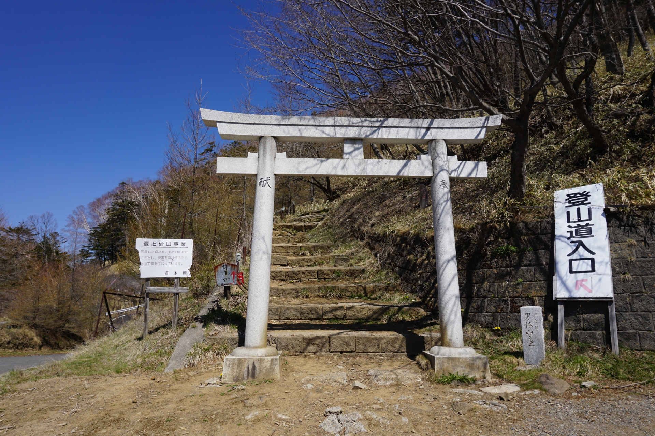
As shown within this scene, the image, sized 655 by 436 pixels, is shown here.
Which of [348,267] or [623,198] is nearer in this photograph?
[623,198]

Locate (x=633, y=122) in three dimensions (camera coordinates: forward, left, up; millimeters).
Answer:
(6270, -5335, 1675)

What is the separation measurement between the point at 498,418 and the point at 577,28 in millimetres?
7398

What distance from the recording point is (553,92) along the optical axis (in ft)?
30.7

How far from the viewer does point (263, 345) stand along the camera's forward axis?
4.77m

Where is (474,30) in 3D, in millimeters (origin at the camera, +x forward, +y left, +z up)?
(7348, -3009, 3832)

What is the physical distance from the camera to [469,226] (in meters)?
6.18

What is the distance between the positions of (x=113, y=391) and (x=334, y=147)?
8.15 m

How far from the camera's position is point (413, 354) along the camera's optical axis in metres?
5.30

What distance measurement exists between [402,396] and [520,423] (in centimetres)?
118

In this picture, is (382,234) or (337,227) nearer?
(382,234)

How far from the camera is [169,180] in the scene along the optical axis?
14.2 m

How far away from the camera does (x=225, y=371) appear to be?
4.51 m

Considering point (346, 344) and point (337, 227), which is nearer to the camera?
point (346, 344)

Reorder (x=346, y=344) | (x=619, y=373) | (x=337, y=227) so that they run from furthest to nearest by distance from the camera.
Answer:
(x=337, y=227), (x=346, y=344), (x=619, y=373)

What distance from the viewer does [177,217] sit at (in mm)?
11883

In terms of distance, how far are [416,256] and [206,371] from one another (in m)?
4.19

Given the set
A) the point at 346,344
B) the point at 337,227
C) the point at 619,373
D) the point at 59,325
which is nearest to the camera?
the point at 619,373

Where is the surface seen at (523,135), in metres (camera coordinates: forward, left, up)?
(5.64, -3.07, 1.29)

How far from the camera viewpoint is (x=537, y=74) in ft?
25.7

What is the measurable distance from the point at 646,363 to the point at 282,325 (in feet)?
15.8

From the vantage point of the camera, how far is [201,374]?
16.0 ft

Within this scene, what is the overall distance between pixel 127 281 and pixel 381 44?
21126 millimetres
